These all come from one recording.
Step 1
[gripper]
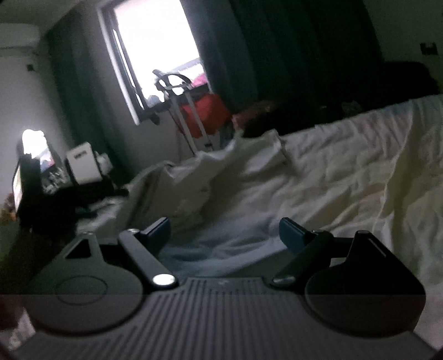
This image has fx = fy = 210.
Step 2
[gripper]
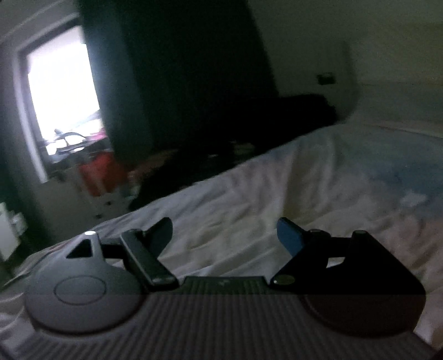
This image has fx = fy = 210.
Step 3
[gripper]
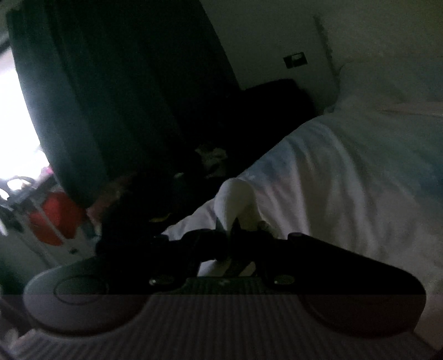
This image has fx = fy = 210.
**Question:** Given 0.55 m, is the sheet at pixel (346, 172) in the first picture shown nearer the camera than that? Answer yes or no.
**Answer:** Yes

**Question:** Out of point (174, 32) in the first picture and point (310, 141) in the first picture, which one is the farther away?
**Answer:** point (174, 32) in the first picture

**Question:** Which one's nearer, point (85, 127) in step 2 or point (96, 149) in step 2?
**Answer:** point (96, 149) in step 2

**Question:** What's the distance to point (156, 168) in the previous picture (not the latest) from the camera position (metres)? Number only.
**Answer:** 1.28

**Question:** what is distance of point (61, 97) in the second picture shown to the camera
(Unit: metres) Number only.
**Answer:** 1.43

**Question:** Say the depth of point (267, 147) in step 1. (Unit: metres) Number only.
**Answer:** 0.65

